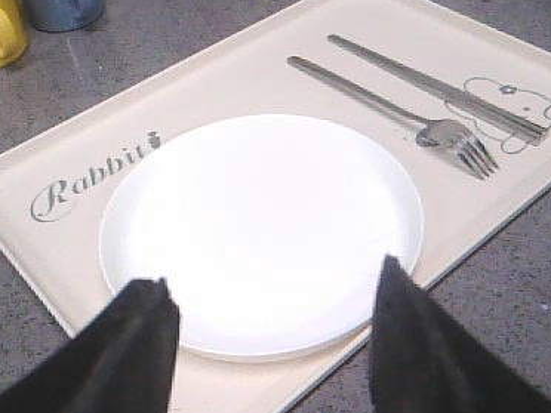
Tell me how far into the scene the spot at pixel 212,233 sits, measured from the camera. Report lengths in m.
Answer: 0.427 m
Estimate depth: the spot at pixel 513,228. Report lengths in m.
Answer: 0.422 m
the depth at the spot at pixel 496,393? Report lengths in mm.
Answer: 85 mm
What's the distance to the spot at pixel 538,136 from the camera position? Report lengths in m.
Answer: 0.470 m
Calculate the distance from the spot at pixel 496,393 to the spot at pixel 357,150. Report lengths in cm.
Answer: 37.2 cm
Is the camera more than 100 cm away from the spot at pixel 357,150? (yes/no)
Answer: no
